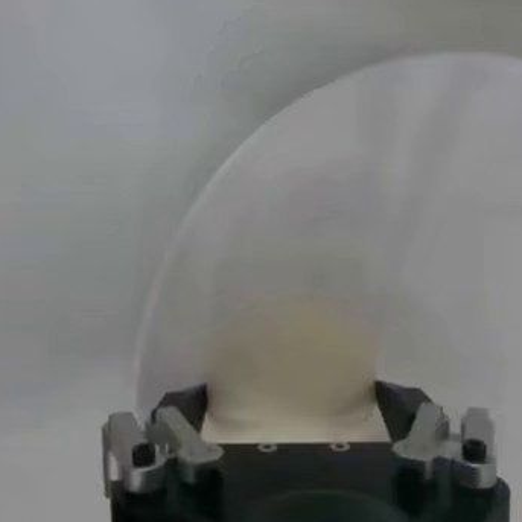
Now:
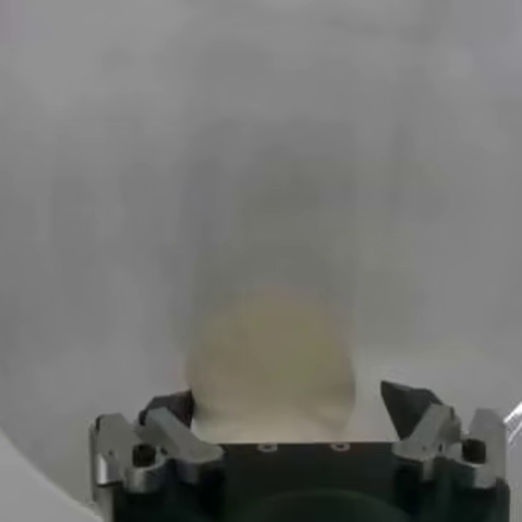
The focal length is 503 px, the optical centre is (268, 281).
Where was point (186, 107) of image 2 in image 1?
[364, 281]
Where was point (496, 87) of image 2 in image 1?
out of view
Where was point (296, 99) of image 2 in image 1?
[460, 276]
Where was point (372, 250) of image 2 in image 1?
[516, 415]
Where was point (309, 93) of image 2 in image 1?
[473, 271]
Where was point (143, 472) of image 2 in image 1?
on the gripper
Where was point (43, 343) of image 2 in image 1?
hidden
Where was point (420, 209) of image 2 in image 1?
out of view
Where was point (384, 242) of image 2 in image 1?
out of view
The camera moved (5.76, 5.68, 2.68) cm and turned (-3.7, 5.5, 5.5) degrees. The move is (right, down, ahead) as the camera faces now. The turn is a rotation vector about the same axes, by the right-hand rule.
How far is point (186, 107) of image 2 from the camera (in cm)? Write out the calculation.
Match in image 1: (364, 281)
Lens distortion: small
Without the rotation = (364, 281) rotated by (3.7, -5.5, -5.5) degrees = (313, 242)
Parallax in y = 242 - 107 = 135 px
Pixels from centre = 242 - 281 = -39 px
Depth = (focal length · move down - pixels from centre · move ahead) / parallax = (503 · 5.68 - (-39) · 2.68) / 135 = (2857.04 - (-104.52)) / 135 = 2961.56 / 135 = 21.9 cm
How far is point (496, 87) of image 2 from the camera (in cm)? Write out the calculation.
Match in image 1: out of view, so can't triangulate
Depth by eye ≈ 24.7 cm
